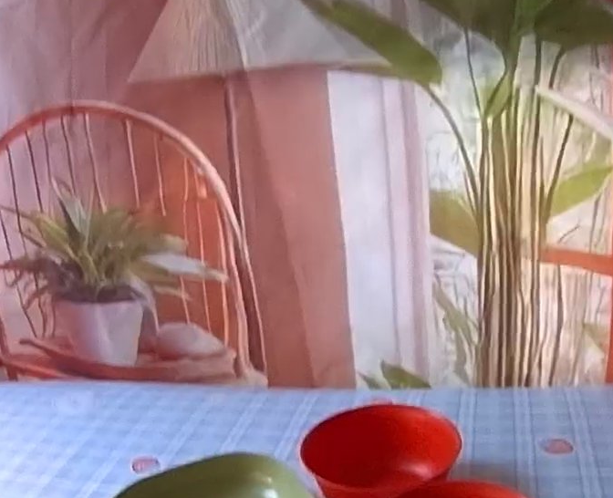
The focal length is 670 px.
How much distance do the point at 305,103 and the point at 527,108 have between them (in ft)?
0.747

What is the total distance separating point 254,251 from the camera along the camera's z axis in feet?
2.580

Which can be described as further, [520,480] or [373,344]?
[373,344]

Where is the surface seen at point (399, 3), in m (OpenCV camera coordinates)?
(0.091, -0.250, 0.656)

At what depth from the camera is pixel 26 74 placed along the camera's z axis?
31.58 inches

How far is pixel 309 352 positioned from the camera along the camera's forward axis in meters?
0.809

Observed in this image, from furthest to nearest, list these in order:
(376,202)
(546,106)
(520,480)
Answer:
1. (376,202)
2. (546,106)
3. (520,480)

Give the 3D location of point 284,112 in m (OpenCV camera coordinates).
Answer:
(-0.023, -0.146, 0.726)

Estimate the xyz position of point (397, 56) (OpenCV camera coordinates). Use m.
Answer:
(0.090, -0.197, 0.673)

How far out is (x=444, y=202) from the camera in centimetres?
70.6

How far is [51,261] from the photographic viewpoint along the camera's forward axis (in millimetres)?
875

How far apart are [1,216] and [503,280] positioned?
2.146 ft

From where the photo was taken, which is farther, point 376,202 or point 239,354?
point 239,354

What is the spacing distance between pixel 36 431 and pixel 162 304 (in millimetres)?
239

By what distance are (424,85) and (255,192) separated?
0.723 feet

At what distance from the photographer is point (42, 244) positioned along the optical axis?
873 mm

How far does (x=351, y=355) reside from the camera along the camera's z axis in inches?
31.19

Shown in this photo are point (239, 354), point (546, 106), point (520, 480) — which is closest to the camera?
point (520, 480)

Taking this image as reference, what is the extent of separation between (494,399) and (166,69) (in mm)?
497

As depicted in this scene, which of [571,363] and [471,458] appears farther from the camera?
[571,363]

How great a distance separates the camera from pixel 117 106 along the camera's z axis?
2.556ft

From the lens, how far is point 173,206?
796 mm

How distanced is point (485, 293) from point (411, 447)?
245 mm
